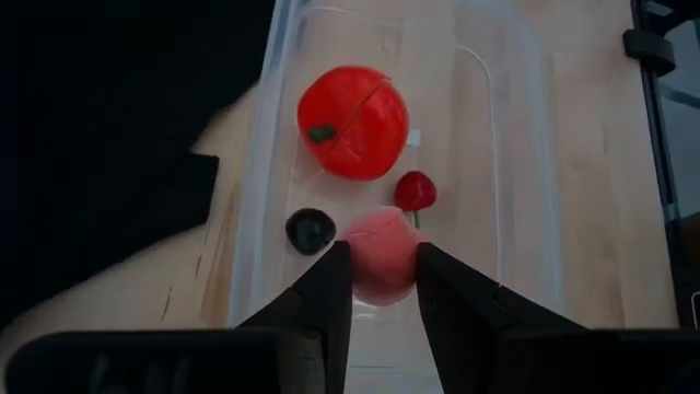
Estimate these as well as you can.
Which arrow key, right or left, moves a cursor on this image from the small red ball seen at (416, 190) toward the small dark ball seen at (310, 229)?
left
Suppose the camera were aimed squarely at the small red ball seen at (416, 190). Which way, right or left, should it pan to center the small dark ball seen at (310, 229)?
left
